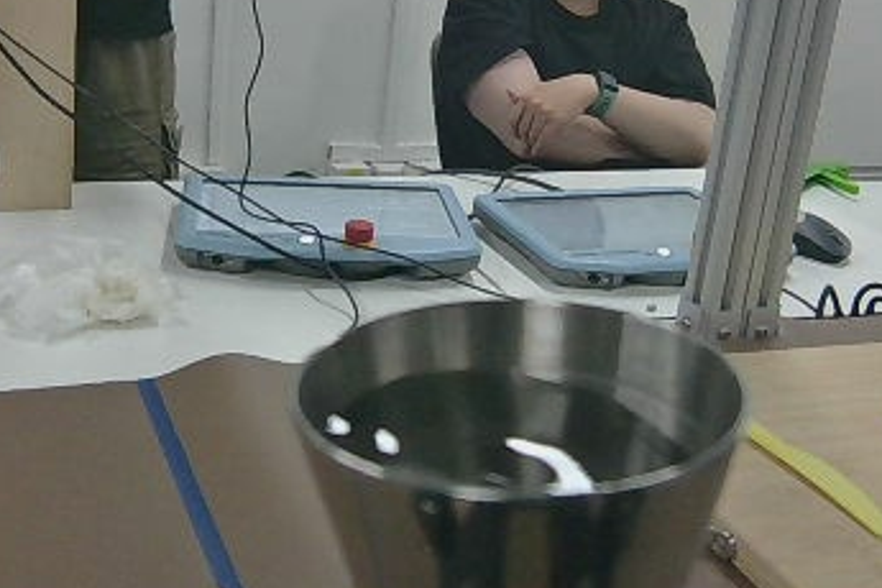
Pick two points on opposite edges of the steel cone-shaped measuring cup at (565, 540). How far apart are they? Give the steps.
Physical size ≈ 6.5 cm
Edge pixels: (341, 540), (704, 540)
Apparent size = 704 - 341 = 363 px
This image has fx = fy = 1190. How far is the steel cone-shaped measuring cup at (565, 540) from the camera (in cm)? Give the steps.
Depth = focal length · physical size / apparent size = 1190 · 6.5 / 363 = 21.3 cm
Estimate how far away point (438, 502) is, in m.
0.19
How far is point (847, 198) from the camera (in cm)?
159.2
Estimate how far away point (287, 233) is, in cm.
114.7
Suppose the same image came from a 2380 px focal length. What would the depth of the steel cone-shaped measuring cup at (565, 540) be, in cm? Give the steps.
Depth = focal length · physical size / apparent size = 2380 · 6.5 / 363 = 42.6 cm
